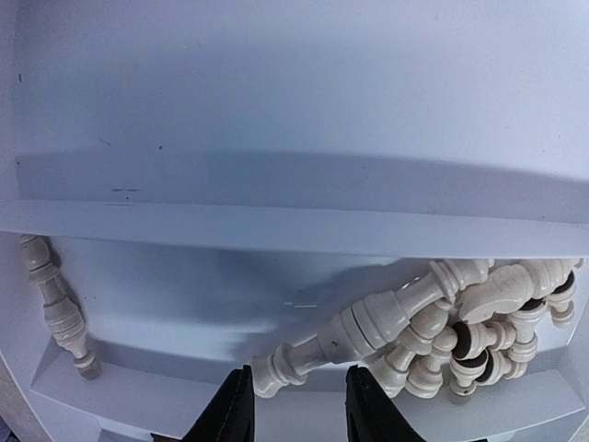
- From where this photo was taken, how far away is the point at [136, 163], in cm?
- 10 cm
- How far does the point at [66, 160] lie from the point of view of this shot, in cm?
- 10 cm
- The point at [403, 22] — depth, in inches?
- 3 in
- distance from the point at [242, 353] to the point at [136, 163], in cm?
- 8 cm
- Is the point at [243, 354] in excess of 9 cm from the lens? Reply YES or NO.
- YES
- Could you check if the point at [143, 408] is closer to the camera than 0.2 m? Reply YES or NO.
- YES
